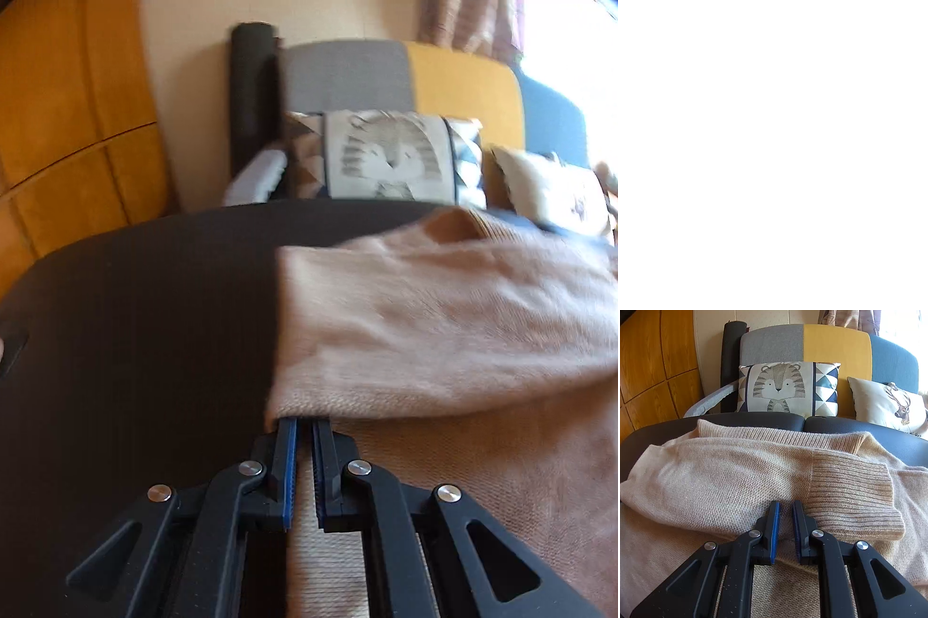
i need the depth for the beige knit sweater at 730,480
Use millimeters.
126 millimetres
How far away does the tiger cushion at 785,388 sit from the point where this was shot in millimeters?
598 millimetres
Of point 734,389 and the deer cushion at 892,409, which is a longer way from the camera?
Point 734,389
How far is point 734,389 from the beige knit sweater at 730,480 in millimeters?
751 millimetres
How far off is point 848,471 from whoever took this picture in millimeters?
119 millimetres
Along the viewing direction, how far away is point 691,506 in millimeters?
108 millimetres
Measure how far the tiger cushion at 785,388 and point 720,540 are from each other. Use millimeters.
646 millimetres
